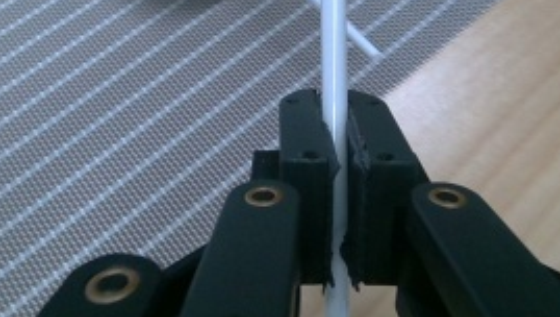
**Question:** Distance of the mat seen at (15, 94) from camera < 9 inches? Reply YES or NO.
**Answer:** YES.

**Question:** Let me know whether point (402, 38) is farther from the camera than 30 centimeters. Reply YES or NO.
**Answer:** NO.

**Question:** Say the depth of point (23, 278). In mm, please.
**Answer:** The depth is 156 millimeters.

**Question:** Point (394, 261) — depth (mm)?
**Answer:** Point (394, 261) sits about 85 millimeters away.

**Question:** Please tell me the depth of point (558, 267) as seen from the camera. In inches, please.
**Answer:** 6 inches from the camera.

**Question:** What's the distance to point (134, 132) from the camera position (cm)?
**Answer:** Roughly 17 centimeters.

